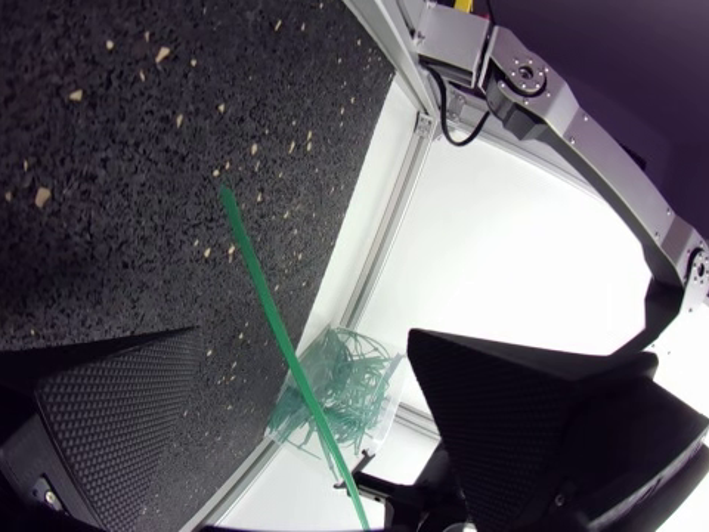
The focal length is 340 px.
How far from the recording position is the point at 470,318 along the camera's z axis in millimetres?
753

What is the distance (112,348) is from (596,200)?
0.804 m

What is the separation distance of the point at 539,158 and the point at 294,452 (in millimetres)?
707

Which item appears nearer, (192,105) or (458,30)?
(192,105)

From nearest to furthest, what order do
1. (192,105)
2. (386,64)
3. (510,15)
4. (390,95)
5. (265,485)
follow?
(192,105), (386,64), (390,95), (265,485), (510,15)

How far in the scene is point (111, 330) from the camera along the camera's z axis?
0.109 metres

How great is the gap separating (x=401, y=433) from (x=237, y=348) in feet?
2.342

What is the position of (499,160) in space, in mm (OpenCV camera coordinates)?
(312, -215, 637)

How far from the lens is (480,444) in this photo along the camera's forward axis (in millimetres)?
73

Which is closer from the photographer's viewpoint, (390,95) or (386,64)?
(386,64)

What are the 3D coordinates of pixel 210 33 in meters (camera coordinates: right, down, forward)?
(-0.048, -0.082, 0.089)

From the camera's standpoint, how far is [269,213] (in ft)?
0.651

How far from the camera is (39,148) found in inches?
2.10

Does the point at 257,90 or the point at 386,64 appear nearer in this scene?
the point at 257,90

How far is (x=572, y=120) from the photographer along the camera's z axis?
9.48 inches

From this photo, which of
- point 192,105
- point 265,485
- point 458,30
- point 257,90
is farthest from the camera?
point 265,485

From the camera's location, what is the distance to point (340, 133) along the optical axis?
24.7cm

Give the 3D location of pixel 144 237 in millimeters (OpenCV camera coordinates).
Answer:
(-79, -10, 108)

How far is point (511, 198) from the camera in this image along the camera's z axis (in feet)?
2.140

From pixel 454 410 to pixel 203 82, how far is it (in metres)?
0.136

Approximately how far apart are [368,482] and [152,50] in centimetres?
33.1

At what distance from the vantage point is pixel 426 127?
619 millimetres
